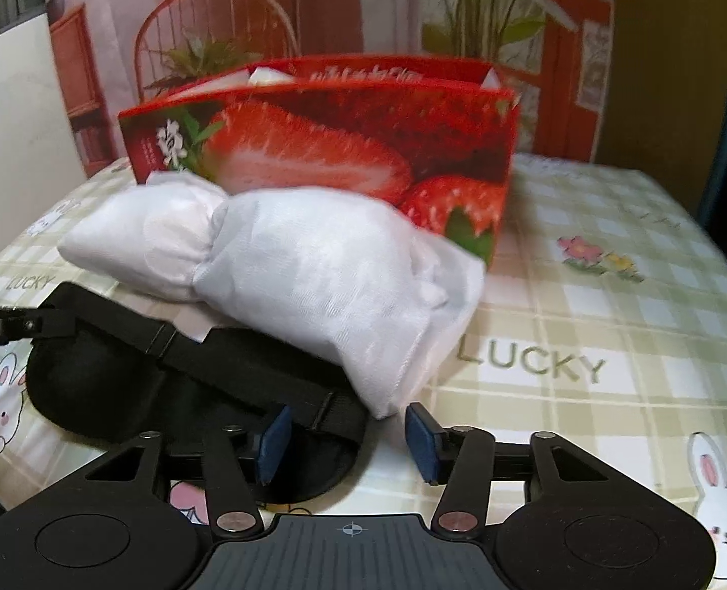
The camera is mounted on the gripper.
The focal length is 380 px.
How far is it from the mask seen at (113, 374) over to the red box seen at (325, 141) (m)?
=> 0.205 m
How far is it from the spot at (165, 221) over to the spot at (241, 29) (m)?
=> 0.622 m
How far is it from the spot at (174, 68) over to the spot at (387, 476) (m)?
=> 0.908 m
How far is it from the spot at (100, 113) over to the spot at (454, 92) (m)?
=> 1.058 m
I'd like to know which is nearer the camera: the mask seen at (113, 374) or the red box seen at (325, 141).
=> the mask
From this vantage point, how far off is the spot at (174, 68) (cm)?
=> 66.9 cm
